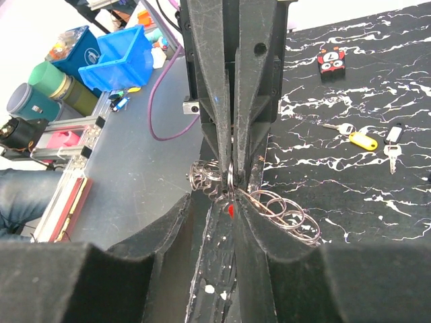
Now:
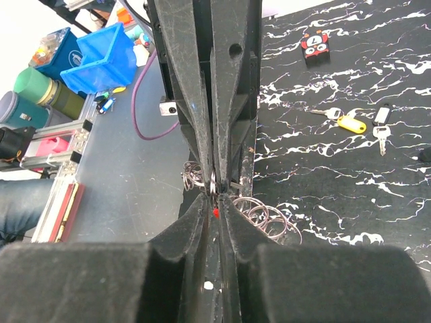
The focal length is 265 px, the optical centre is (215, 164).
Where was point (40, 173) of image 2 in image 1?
[46, 166]
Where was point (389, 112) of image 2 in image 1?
[401, 131]
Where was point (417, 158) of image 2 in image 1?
[426, 179]
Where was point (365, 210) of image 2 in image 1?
[371, 227]
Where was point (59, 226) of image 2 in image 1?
[65, 218]
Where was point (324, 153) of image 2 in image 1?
[334, 167]
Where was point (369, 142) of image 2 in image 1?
[379, 160]
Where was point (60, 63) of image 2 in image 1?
[76, 60]
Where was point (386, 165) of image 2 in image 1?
[395, 184]
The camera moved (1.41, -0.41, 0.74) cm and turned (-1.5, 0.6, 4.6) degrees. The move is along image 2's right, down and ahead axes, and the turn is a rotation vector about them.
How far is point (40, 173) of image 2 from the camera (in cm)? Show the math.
Same point in image 1: (46, 166)
Lens distortion: small
Without the rotation = (46, 166) rotated by (1.5, -0.6, -4.6) degrees = (43, 173)
Shift in x = 43 - 40 = 3 px, too small to triangulate
Depth ~ 143.6 cm
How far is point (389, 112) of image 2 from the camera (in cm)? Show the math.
Same point in image 1: (401, 131)
Lens distortion: small
Without the rotation = (401, 131) rotated by (1.5, -0.6, -4.6) degrees = (394, 110)
Shift in x = 394 - 389 = 5 px, too small to triangulate
Depth ~ 44.0 cm
